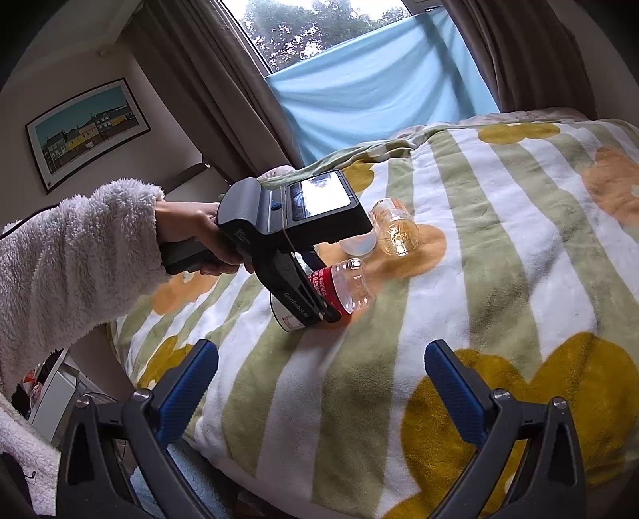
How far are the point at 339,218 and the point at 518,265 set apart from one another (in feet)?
0.675

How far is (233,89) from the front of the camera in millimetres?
920

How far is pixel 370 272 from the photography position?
34.6 cm

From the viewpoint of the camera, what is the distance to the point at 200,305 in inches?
21.22

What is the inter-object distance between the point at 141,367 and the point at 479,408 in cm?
63.9

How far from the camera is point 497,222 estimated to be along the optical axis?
11.23 inches

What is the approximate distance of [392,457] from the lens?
0.510 feet

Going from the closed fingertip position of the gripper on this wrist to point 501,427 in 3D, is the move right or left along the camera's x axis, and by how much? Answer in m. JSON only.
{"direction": "right", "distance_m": 0.054}

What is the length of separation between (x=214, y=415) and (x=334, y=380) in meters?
0.180

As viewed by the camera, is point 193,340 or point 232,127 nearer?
point 193,340

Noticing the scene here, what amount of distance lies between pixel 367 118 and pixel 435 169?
0.799 metres

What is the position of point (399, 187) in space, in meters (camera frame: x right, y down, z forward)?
(0.184, -0.199, 0.529)

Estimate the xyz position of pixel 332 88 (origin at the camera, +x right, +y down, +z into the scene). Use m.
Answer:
(0.064, -0.950, 1.003)

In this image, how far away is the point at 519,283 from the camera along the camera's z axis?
0.634 feet

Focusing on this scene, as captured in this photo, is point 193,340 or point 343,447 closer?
point 343,447

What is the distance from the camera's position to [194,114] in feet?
3.587

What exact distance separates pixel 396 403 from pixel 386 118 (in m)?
1.256

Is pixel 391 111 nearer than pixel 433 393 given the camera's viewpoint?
No

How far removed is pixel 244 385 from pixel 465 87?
54.62 inches

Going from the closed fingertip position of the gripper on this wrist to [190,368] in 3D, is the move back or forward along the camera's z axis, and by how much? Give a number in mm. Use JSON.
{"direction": "back", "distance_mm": 43}

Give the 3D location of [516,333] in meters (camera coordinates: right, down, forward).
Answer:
(0.179, 0.055, 0.166)

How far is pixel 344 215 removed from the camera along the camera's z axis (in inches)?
7.23

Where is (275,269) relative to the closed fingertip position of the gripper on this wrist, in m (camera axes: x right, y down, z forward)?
(-0.036, -0.039, 0.062)

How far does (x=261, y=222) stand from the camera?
0.182 m

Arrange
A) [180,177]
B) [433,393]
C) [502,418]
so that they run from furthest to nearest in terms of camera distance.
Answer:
[180,177], [433,393], [502,418]

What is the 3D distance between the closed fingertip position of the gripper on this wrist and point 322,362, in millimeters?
144

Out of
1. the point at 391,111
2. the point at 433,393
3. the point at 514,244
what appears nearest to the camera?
the point at 433,393
